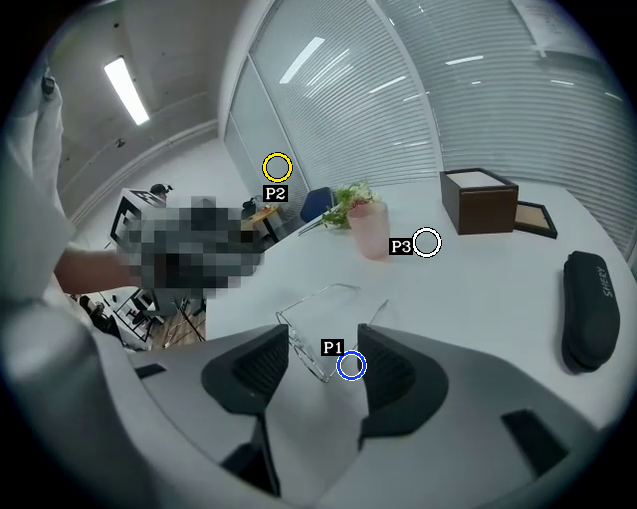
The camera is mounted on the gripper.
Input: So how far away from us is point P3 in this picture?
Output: About 27.0 cm.
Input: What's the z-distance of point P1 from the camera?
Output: About 14.8 cm.
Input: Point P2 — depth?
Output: About 153.5 cm.
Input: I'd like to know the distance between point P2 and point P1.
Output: About 185.3 cm.
